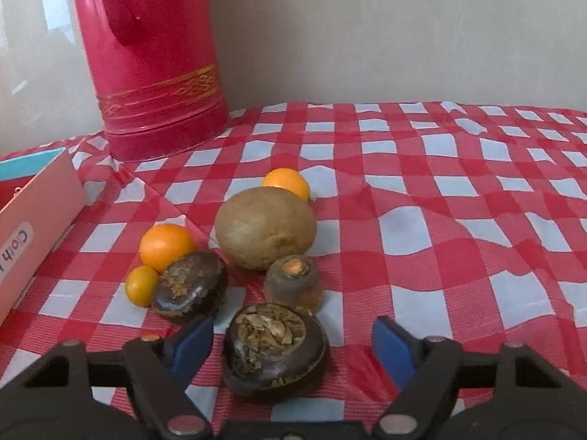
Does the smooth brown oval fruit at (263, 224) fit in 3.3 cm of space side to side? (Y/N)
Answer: N
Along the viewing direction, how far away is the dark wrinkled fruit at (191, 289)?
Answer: 17.0 cm
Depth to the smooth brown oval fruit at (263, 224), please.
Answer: 18.5 cm
